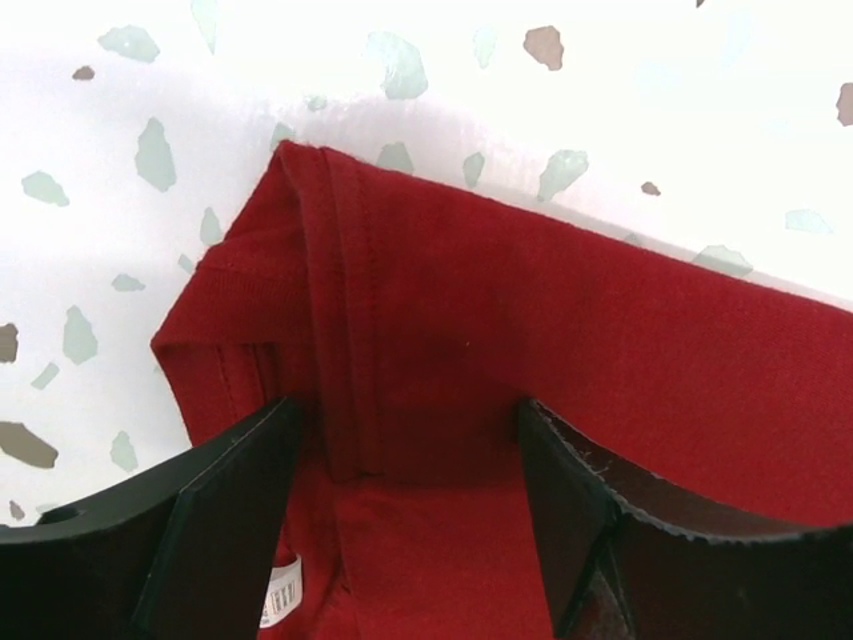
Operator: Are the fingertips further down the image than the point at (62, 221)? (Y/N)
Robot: Y
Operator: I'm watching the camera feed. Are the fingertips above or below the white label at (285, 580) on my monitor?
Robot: above
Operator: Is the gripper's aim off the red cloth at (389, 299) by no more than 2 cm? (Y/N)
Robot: N
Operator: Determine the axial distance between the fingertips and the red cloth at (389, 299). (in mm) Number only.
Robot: 13
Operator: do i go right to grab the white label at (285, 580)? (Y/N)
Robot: N
